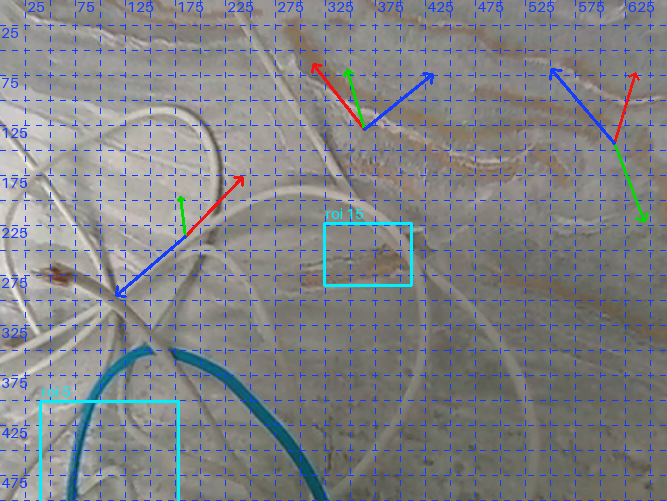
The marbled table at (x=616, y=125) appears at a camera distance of 4.5 inches.
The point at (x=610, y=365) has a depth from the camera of 4.3 inches.
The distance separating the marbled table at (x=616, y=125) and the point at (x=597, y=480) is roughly 2.2 inches.
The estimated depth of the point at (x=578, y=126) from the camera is 4.6 inches.
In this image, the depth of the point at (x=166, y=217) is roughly 5.3 inches.
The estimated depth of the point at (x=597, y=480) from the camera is 4.2 inches.
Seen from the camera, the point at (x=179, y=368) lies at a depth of 5.1 inches.
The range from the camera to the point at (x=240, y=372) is 5.0 inches.
